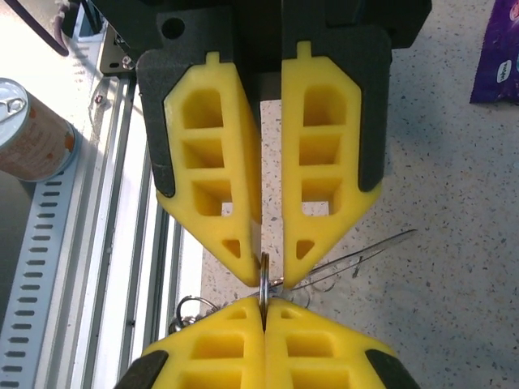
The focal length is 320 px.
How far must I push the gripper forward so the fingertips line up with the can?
20.0 cm

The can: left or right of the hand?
left

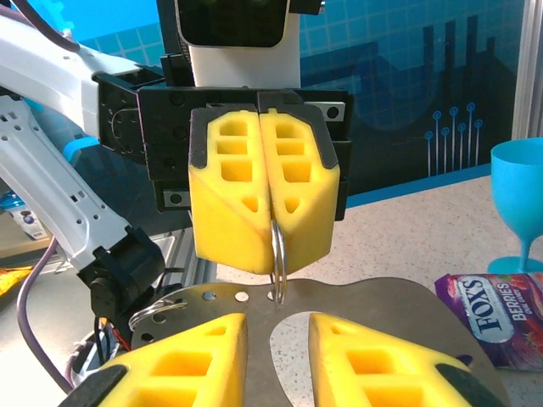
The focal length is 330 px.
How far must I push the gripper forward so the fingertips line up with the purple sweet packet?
19.7 cm

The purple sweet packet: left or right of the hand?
right

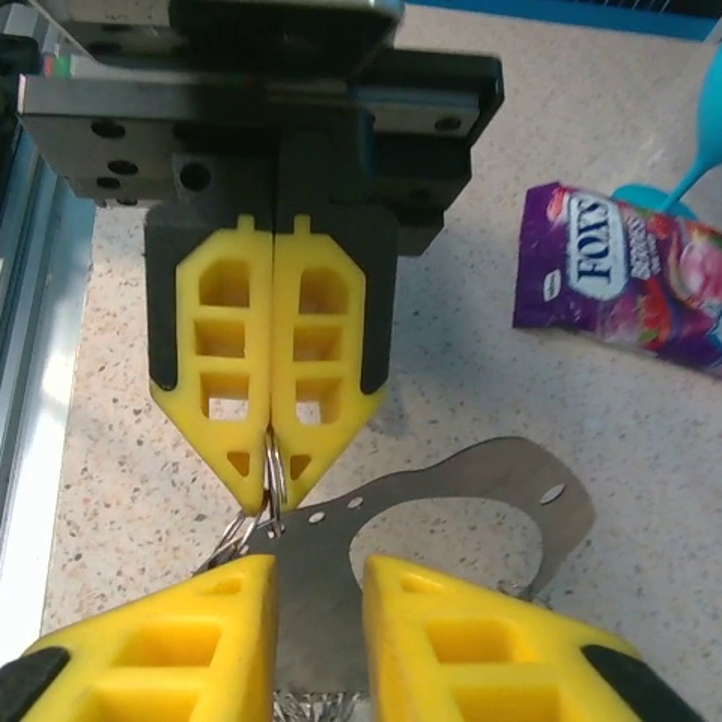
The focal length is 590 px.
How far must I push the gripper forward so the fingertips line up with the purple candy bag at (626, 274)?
28.3 cm

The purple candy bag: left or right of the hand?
right

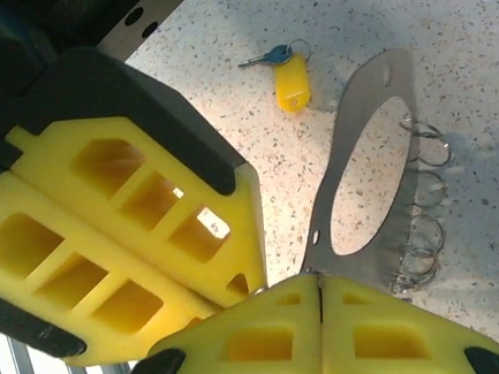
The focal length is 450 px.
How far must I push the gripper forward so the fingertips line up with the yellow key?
21.3 cm

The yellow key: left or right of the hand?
left

